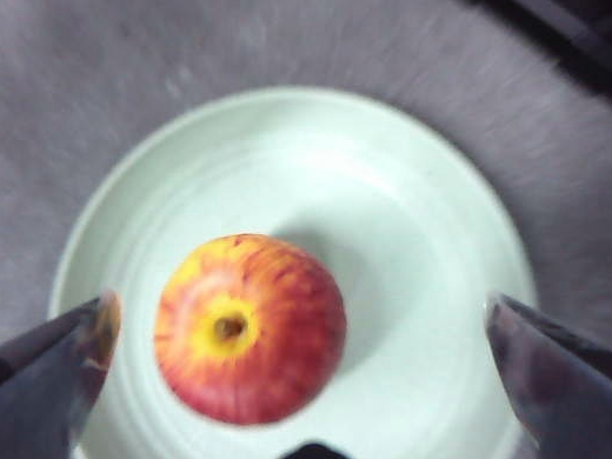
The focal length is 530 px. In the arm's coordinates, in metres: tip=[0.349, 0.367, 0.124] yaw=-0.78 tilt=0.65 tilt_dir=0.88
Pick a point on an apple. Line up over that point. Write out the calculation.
Apple: pixel (251, 327)
Where the gripper would land: (312, 317)
Offset right in the image ≈ -0.019 m
Offset up in the image ≈ -0.003 m
Image right, in the arm's axes = (cos(yaw), sin(yaw)) = (cos(-0.78), sin(-0.78)) = (0.711, -0.703)
Image up, in the arm's axes = (-sin(yaw), cos(yaw)) = (0.703, 0.711)
Move = offset right · image right + offset up · image up = -0.019 · (0.711, -0.703) + (-0.003) · (0.703, 0.711) = (-0.016, 0.011) m
New position = tip + move = (0.349, 0.367) + (-0.016, 0.011) = (0.333, 0.378) m
Length of the move = √((-0.016)² + 0.011²) = 0.019 m
Lined up to begin with (within 0.02 m)? 0.019 < 0.02, so yes
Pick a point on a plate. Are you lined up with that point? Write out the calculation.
Plate: pixel (414, 219)
Where the gripper would land: (312, 317)
Offset right in the image ≈ 0.043 m
Offset up in the image ≈ 0.047 m
Image right, in the arm's axes = (cos(yaw), sin(yaw)) = (cos(-0.78), sin(-0.78)) = (0.711, -0.703)
Image up, in the arm's axes = (-sin(yaw), cos(yaw)) = (0.703, 0.711)
Move = offset right · image right + offset up · image up = 0.043 · (0.711, -0.703) + 0.047 · (0.703, 0.711) = (0.064, 0.003) m
New position = tip + move = (0.349, 0.367) + (0.064, 0.003) = (0.413, 0.370) m
Length of the move = √(0.064² + 0.003²) = 0.064 m
Lined up (within 0.02 m)? 0.064 ≥ 0.02, so no
